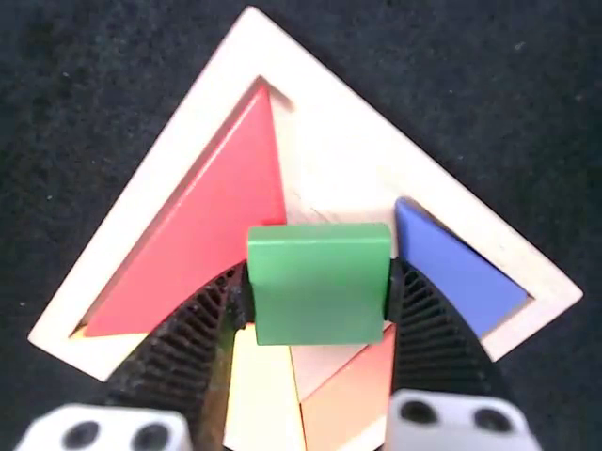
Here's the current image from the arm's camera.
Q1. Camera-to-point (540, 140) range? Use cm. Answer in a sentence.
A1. In this image, the depth of point (540, 140) is roughly 11.6 centimeters.

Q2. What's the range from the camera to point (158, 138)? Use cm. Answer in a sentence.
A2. Point (158, 138) lies at roughly 11.6 centimeters from the camera.

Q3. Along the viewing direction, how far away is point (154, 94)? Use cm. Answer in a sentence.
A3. From the lens, point (154, 94) is about 11.1 centimeters away.

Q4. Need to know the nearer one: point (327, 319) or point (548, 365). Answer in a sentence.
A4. Weighing point (327, 319) against point (548, 365) for camera distance, the nearer is point (327, 319).

